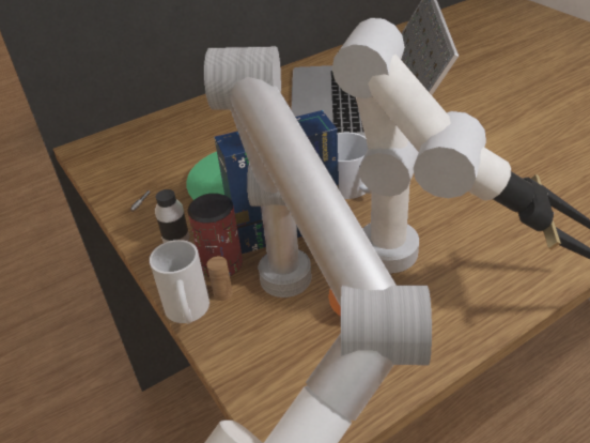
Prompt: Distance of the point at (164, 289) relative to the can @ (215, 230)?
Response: 10.9 centimetres.

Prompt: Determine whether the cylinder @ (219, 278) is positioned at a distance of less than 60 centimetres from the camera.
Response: No.

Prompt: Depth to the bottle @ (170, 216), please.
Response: 97.6 centimetres.

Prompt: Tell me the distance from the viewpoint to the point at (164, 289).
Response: 85.4 centimetres.

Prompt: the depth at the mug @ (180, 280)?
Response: 83.6 centimetres.

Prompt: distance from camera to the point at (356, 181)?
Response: 105.9 centimetres.

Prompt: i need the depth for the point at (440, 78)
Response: 110.6 centimetres.

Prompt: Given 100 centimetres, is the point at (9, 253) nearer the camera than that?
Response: No.

